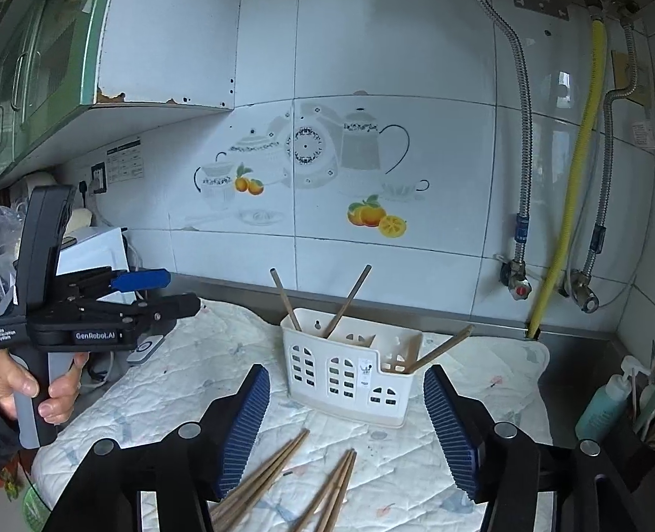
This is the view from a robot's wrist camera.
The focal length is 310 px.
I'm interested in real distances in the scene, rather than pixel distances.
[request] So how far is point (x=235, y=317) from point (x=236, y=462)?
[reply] 0.590 metres.
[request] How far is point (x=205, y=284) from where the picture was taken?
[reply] 0.661 metres.
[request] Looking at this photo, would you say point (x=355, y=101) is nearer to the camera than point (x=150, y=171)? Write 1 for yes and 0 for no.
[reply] 1
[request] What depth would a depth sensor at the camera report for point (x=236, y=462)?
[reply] 0.075 metres.
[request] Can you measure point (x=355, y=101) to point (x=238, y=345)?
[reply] 0.515 metres.
